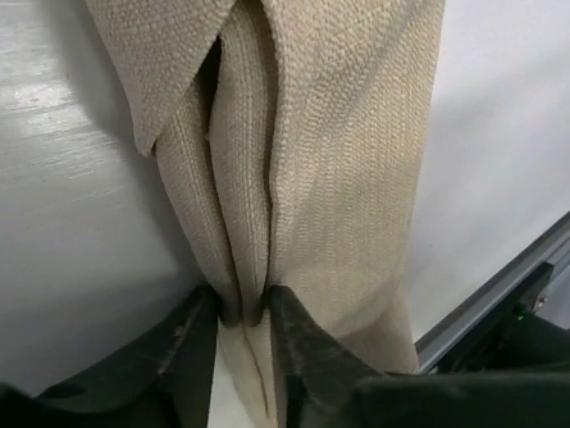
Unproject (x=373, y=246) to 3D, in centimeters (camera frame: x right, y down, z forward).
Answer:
(3.1, 1.2, 18.0)

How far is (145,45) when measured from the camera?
0.09 m

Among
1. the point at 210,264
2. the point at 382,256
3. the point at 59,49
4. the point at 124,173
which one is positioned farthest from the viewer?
the point at 382,256

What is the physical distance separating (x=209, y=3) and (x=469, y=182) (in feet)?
0.70

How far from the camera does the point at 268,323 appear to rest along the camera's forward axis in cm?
15.6

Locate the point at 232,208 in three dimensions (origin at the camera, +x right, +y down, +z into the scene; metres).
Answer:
(-0.013, -0.001, 0.124)

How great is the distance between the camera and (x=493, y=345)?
1.385ft

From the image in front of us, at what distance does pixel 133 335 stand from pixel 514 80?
0.22 m

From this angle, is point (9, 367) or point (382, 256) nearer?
point (9, 367)

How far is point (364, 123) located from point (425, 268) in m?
0.15

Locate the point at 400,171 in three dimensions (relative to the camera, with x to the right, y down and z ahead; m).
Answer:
(0.038, -0.014, 0.168)

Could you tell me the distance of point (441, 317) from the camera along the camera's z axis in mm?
334

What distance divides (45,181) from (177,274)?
48 millimetres

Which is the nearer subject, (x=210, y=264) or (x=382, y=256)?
(x=210, y=264)

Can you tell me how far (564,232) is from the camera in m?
0.50

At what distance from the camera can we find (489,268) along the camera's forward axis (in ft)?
1.21

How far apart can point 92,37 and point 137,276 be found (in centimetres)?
5.9

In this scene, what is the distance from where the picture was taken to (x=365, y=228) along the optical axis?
171mm

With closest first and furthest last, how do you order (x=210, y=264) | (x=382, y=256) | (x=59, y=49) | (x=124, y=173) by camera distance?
(x=59, y=49) < (x=124, y=173) < (x=210, y=264) < (x=382, y=256)

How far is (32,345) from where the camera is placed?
11.1cm

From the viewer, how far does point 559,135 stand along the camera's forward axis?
1.169ft

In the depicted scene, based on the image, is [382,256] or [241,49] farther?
[382,256]

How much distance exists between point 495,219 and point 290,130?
0.25 meters
